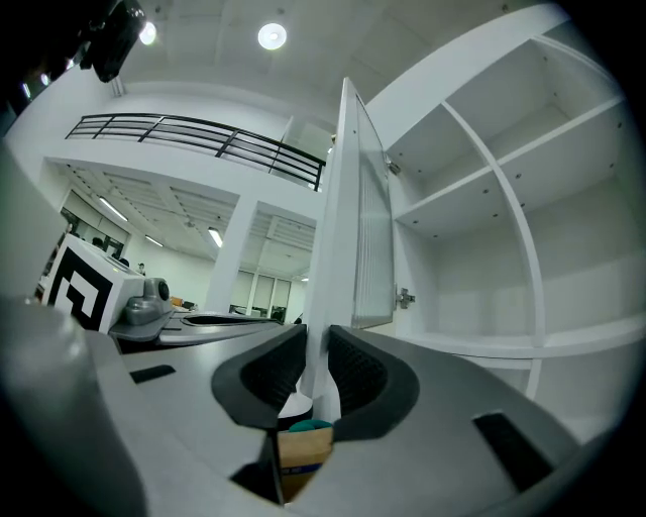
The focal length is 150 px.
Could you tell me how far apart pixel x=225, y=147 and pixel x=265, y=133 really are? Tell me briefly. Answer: 110 centimetres
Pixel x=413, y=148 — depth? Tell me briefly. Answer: Maybe 45 centimetres.
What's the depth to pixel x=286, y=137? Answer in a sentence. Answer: The camera is 296 centimetres from pixel x=286, y=137.
